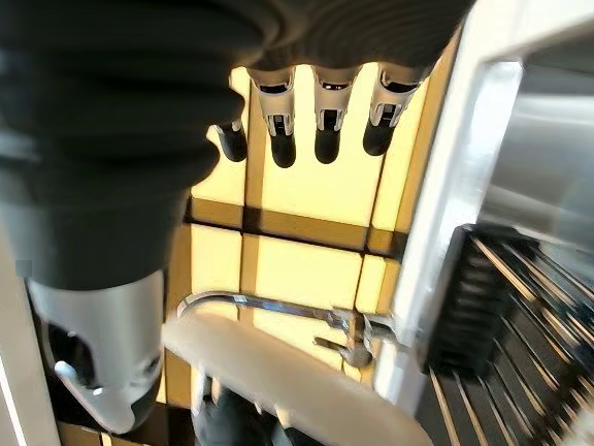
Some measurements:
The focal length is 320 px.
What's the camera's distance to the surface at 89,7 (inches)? 1.6
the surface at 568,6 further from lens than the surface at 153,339 yes
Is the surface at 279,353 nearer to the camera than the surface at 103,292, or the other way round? surface at 103,292
